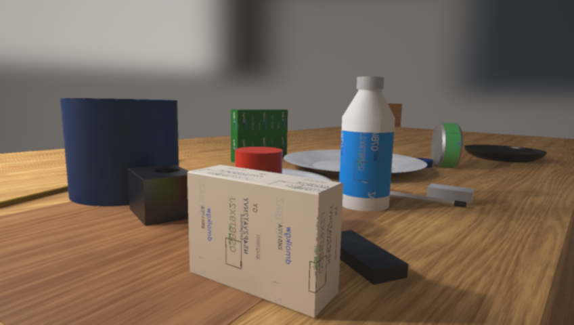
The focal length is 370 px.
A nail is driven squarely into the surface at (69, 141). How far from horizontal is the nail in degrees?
Approx. 0 degrees.
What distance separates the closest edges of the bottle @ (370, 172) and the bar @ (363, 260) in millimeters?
Approx. 95 mm.
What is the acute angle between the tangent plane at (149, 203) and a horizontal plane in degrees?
Approx. 90 degrees.
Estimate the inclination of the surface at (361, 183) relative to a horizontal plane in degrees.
Approx. 90 degrees.
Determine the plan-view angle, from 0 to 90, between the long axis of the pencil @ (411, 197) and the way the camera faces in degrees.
Approx. 60 degrees.
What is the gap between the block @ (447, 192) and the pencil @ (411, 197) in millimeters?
Approx. 21 mm.
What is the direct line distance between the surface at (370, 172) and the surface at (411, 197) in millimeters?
Approx. 92 mm.
